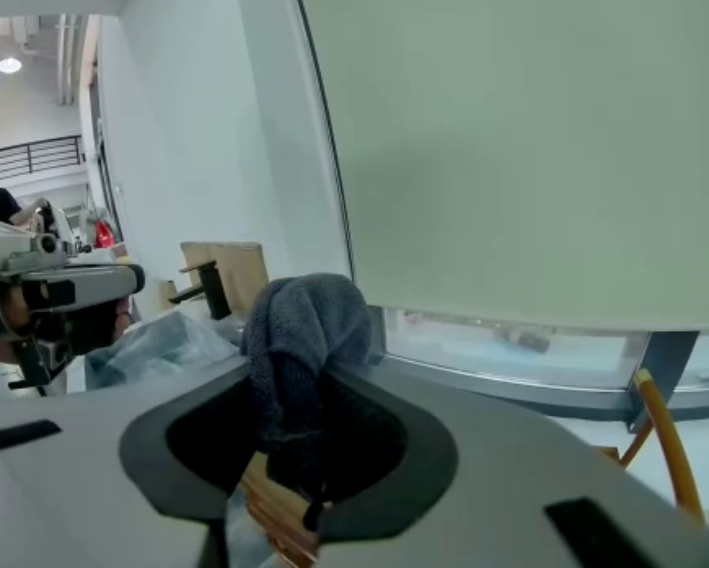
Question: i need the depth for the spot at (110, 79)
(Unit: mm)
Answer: ~900 mm

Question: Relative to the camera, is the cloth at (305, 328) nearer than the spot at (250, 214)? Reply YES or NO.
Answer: YES

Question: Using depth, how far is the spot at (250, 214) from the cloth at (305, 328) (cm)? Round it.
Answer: ~55 cm

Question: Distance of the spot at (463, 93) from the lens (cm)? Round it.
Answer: ~41 cm

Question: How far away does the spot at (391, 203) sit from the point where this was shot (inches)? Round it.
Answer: ~24 in

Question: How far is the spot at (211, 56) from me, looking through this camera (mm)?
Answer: ~410 mm

